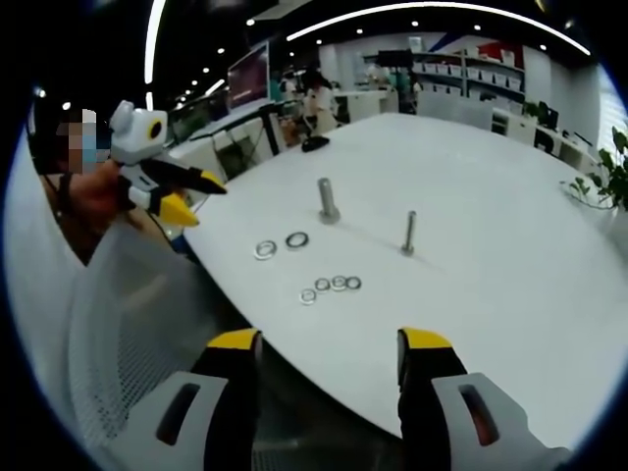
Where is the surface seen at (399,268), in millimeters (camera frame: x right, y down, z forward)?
(93, 33, 234)

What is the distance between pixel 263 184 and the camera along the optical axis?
48.1 centimetres

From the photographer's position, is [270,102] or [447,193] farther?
[270,102]

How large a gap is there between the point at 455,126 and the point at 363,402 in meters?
1.078

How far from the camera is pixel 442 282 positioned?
0.206m

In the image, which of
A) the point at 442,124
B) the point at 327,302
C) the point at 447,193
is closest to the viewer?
the point at 327,302

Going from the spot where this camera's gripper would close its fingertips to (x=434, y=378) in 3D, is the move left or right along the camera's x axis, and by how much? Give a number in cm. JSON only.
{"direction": "right", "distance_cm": 3.6}

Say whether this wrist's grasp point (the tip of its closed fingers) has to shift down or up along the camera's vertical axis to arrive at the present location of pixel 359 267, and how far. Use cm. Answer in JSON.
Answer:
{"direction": "up", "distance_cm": 2.9}

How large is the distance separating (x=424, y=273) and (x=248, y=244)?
25.8 centimetres

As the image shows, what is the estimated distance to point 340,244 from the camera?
282 mm

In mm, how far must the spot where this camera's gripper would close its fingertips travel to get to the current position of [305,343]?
77

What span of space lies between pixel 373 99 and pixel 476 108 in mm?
2449

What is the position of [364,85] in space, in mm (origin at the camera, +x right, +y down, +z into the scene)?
(870, -3104, 3282)

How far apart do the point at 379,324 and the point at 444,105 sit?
1.163 metres

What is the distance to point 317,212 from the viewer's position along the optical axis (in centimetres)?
35.0

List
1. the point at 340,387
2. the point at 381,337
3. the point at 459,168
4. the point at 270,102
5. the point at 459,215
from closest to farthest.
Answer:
the point at 340,387
the point at 381,337
the point at 459,215
the point at 459,168
the point at 270,102

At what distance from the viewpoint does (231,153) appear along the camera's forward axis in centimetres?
235.4

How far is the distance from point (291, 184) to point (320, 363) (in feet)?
1.222

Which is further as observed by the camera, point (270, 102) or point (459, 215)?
point (270, 102)

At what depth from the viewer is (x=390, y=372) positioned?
0.151 m

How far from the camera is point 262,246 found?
0.309 meters

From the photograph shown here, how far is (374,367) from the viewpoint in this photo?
0.158m

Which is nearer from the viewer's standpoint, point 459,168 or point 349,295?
point 349,295

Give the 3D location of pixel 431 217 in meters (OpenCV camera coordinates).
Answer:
(0.170, -0.035, 0.289)

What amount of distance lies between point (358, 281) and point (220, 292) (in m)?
0.197

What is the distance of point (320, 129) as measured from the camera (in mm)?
2080

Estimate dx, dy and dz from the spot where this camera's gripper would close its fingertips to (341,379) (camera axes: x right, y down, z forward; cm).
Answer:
(1.4, 6.2, 3.0)
